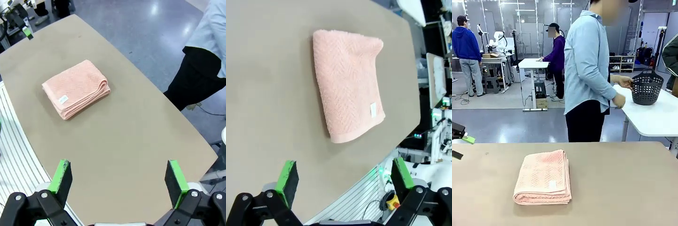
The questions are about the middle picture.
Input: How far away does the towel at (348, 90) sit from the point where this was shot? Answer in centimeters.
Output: 36.8 cm.
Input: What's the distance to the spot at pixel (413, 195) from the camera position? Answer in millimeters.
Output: 88 mm.
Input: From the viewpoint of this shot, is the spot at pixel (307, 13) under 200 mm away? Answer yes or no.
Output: No.
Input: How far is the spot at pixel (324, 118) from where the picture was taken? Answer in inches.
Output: 15.4 in.
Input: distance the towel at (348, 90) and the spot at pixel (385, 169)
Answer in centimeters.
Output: 68.2 cm.
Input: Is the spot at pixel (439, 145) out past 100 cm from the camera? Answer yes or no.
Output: Yes.
